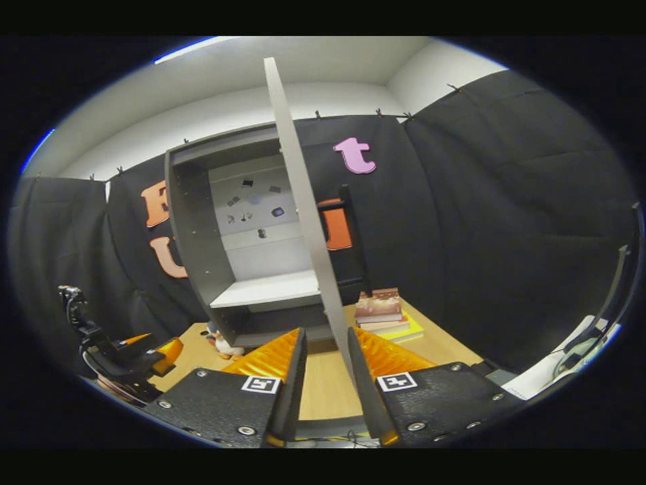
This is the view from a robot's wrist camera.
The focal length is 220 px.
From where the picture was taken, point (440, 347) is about 60.1 centimeters away.
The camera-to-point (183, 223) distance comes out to 58.1 centimeters.
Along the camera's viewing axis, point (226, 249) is 88.5 centimeters out.
